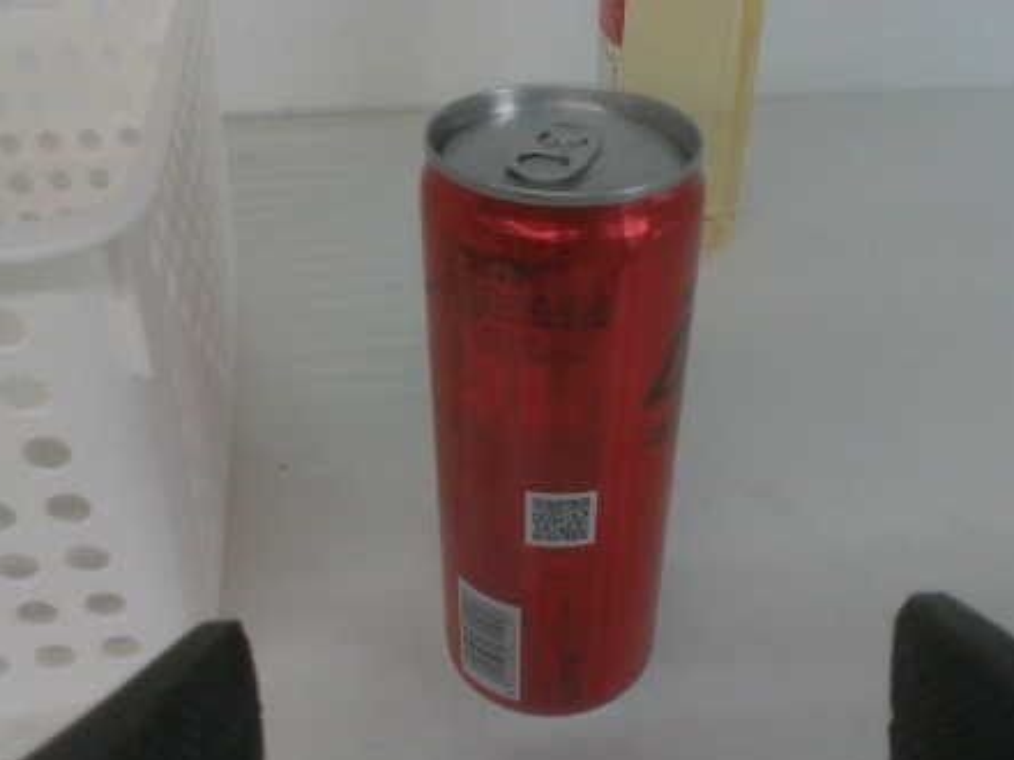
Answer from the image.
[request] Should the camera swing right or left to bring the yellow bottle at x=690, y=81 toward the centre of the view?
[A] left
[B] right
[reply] [B]
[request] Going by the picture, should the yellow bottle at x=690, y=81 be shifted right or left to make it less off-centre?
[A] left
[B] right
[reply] [A]
